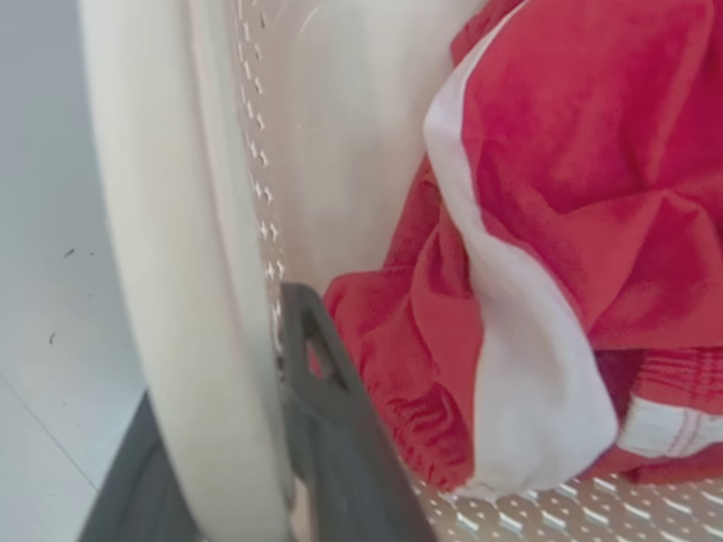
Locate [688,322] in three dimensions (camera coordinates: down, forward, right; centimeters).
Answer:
(1.2, 17.1, 8.2)

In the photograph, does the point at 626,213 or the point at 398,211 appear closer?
the point at 626,213

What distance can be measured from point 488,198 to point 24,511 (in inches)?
8.35

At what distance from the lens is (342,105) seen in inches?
8.70

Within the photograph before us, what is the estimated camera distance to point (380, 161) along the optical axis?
221 mm

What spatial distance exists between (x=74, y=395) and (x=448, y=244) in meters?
0.160

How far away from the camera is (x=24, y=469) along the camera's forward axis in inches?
9.16

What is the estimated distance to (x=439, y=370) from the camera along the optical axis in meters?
0.169

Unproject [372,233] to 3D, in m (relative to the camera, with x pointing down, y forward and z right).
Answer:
(-0.014, 0.222, 0.003)

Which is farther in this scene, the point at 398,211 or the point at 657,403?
the point at 398,211

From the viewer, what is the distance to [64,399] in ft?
0.769

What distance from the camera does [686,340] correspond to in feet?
0.563

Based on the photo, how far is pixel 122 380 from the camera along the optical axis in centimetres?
23.7

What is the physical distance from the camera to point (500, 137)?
180mm

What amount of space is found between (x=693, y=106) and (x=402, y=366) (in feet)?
0.373

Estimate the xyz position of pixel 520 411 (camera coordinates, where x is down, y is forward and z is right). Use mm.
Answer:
(34, 160, 38)

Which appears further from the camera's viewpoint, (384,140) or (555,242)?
(384,140)

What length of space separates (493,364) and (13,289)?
0.612 feet

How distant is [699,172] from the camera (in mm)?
188

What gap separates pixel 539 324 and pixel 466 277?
25 millimetres

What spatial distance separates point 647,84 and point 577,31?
2.5 centimetres
